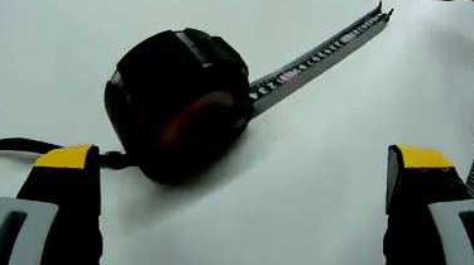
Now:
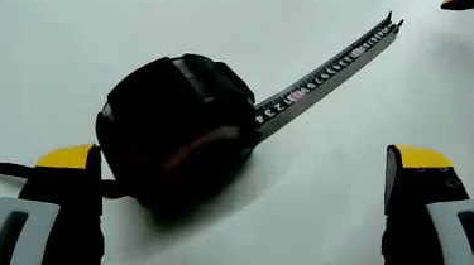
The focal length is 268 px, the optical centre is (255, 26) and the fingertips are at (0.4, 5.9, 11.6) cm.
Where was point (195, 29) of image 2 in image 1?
[193, 15]
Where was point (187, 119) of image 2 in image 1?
[188, 83]
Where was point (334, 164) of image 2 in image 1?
[325, 140]
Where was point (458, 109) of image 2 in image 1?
[448, 95]
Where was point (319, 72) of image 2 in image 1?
[310, 55]
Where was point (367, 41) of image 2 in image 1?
[357, 28]
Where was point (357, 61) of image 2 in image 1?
[347, 46]
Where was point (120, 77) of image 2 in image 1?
[128, 48]
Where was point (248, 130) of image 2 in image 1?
[242, 100]
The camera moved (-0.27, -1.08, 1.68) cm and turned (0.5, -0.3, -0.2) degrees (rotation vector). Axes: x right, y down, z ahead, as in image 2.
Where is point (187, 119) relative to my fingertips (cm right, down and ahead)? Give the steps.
In image 1: (188, 83)
Lens distortion: too large to triangulate
Depth ~ 10.0 cm
Right of the camera ~ -2.7 cm
Down from the camera ~ 3.7 cm
From the fingertips = (right, down, depth) - fingertips = (-2.7, 3.7, 10.0) - (0.4, 5.9, 11.6) = (-3.1, -2.2, -1.6) cm
Would closing now pinch that exact spot? no
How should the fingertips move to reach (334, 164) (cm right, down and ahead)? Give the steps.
In image 1: (325, 140)
Lens distortion: too large to triangulate
Depth ~ 17.0 cm
Right of the camera ~ 5.8 cm
Down from the camera ~ 10.1 cm
From the fingertips = (right, down, depth) - fingertips = (5.8, 10.1, 17.0) - (0.4, 5.9, 11.6) = (5.4, 4.2, 5.4) cm
Would closing now pinch that exact spot? no
